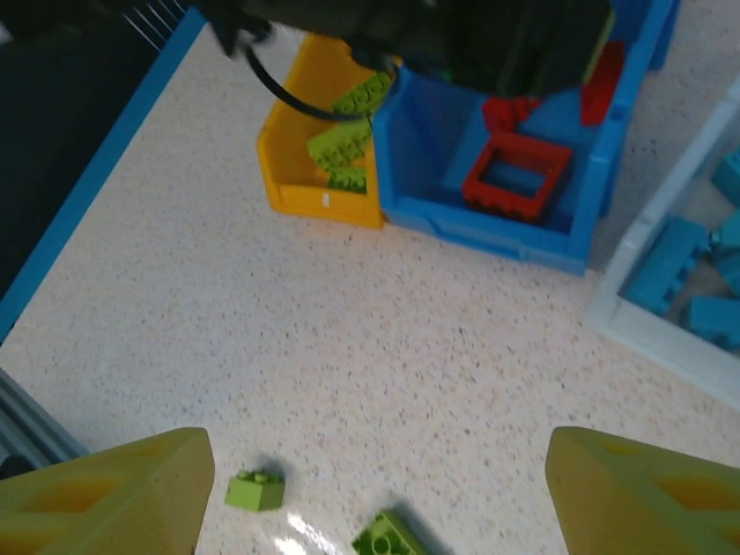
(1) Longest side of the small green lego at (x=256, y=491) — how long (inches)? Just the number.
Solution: 1.7
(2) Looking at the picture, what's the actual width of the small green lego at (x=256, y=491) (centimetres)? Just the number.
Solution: 2.9
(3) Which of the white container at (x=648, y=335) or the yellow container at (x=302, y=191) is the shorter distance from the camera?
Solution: white container
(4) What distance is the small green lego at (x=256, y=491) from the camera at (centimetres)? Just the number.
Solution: 33.2
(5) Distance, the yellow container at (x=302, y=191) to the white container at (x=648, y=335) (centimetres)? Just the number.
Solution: 28.6
